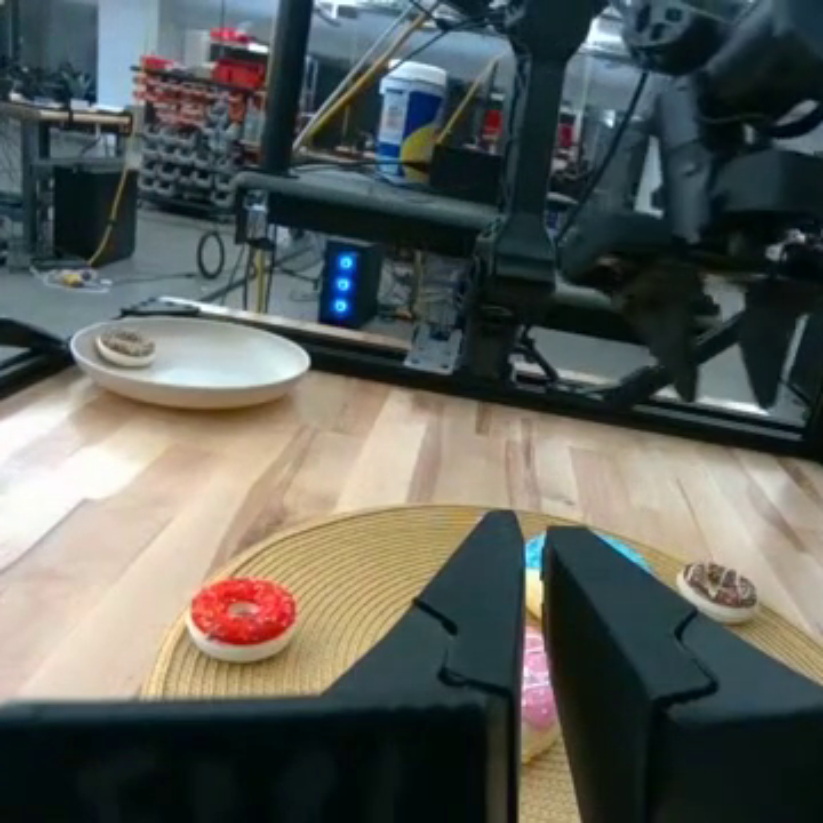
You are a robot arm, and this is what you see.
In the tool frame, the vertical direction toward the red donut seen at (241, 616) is down.
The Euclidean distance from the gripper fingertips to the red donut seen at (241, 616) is 25.9 centimetres.
